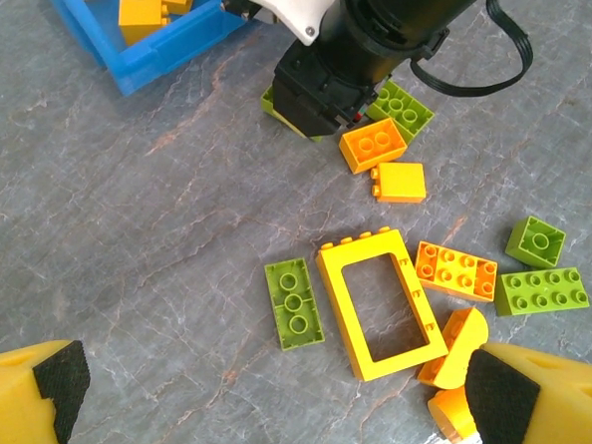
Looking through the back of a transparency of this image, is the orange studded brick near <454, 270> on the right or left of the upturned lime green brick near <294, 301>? left
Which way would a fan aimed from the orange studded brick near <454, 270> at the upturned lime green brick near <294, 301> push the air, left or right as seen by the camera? left
